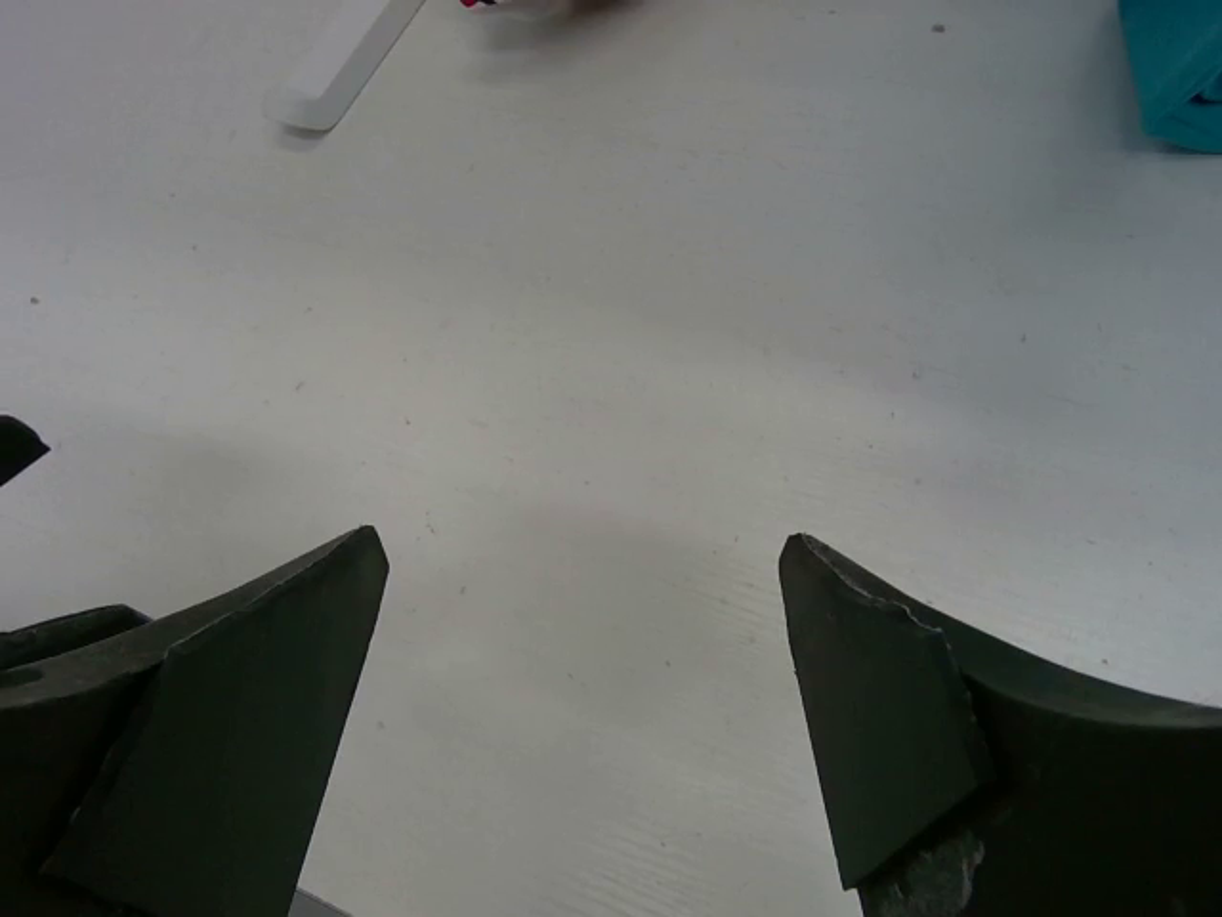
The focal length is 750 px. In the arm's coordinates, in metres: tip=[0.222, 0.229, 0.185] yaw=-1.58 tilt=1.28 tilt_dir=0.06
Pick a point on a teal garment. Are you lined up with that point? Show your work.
Teal garment: at (1173, 37)
Spot straight below the gripper: (684, 663)
Offset right in the image ≈ 0.213 m
Offset up in the image ≈ 0.241 m
Image right, in the arm's axes = (cos(yaw), sin(yaw)) = (cos(-1.58), sin(-1.58)) = (-0.009, -1.000)
Image up, in the arm's axes = (-sin(yaw), cos(yaw)) = (1.000, -0.009)
Move = offset right * image right + offset up * image up = 0.213 * (-0.009, -1.000) + 0.241 * (1.000, -0.009) = (0.239, -0.215) m
Goal = tip + move = (0.222, 0.229) + (0.239, -0.215) = (0.461, 0.014) m
Length of the move = sqrt(0.239^2 + (-0.215)^2) = 0.321 m
Lined up (within 0.02 m)? 0.321 >= 0.02, so no
